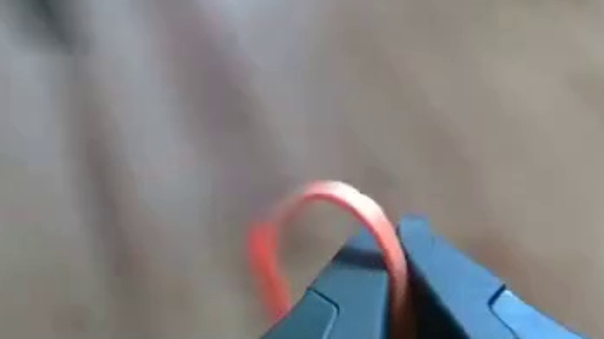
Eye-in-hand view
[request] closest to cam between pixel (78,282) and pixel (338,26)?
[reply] pixel (78,282)
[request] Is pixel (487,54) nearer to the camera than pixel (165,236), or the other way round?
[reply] pixel (165,236)
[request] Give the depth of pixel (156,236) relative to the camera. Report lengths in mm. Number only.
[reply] 242
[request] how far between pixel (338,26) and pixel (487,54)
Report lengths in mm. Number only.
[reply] 87
